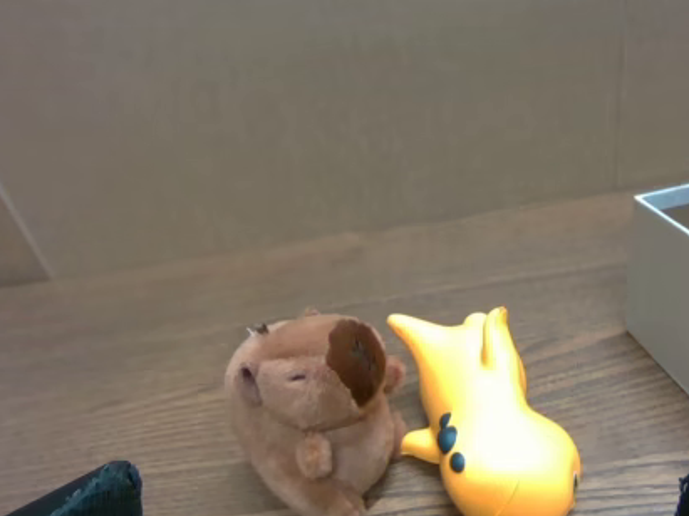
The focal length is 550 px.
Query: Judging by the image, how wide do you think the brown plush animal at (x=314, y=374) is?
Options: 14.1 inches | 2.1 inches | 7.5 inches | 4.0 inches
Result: 4.0 inches
